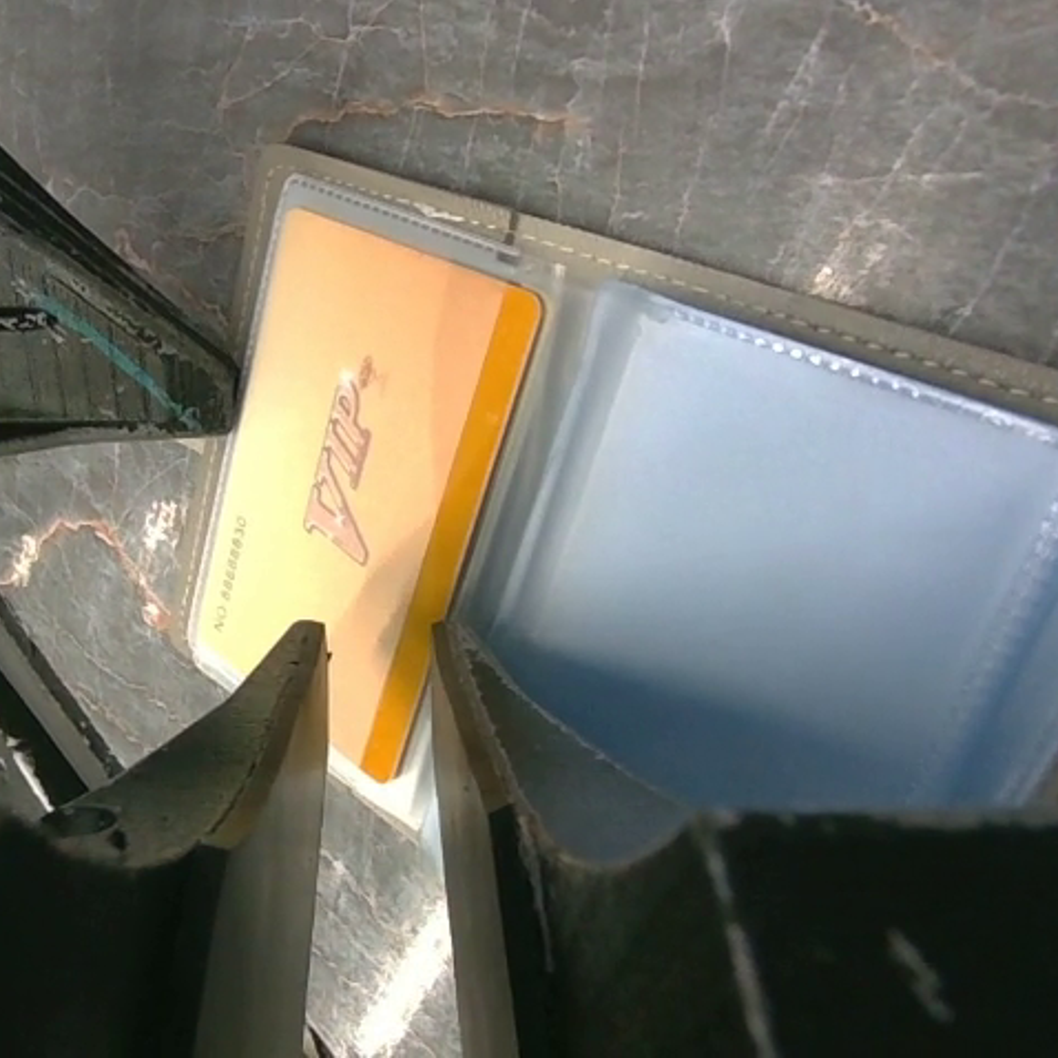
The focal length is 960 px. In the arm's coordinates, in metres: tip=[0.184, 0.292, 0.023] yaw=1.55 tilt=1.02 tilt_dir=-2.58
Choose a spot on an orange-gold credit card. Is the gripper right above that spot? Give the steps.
Orange-gold credit card: at (395, 333)
Going straight down, the gripper lands at: (413, 632)
Gap right in the image ≈ -0.003 m
Gap up in the image ≈ 0.048 m
Image right, in the arm's axes = (cos(yaw), sin(yaw)) = (cos(1.55), sin(1.55)) = (0.021, 1.000)
Image up, in the arm's axes = (-sin(yaw), cos(yaw)) = (-1.000, 0.021)
Move = gap right * image right + gap up * image up = -0.003 * (0.021, 1.000) + 0.048 * (-1.000, 0.021) = (-0.048, -0.002) m
Target = tip + move = (0.184, 0.292) + (-0.048, -0.002) = (0.136, 0.290) m
Distance to move = sqrt((-0.048)^2 + (-0.002)^2) = 0.048 m
Lined up (within 0.02 m)? 0.048 >= 0.02, so no
